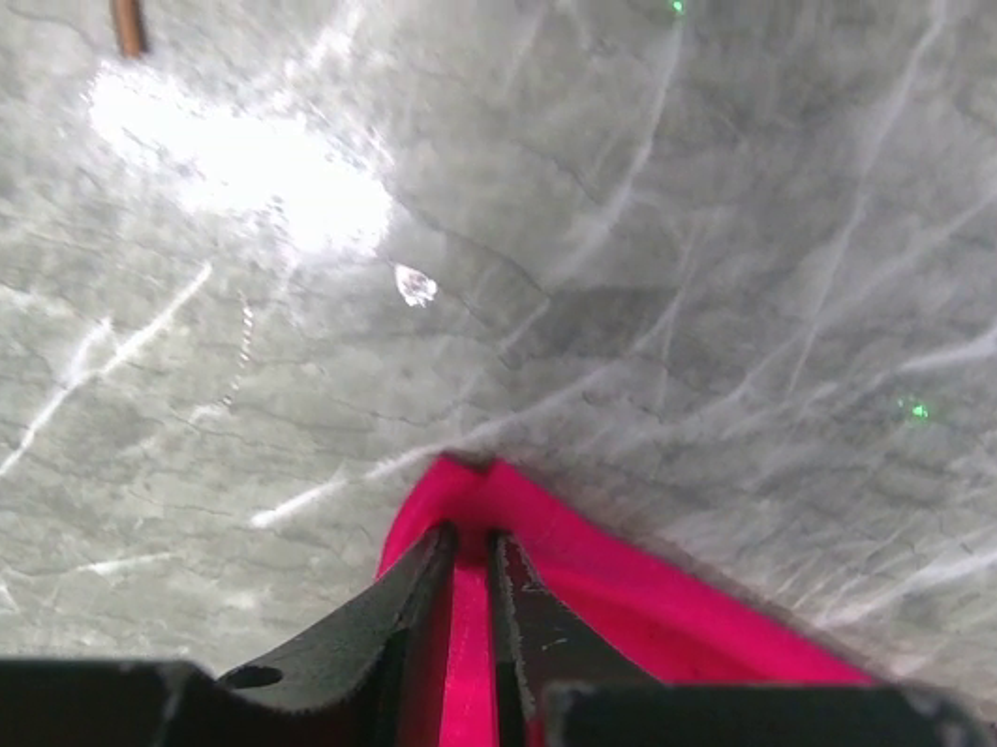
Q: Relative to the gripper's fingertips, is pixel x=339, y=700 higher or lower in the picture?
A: lower
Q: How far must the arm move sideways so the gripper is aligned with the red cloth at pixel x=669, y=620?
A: 4.4 centimetres to the right
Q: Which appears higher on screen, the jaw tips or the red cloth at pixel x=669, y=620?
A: the jaw tips
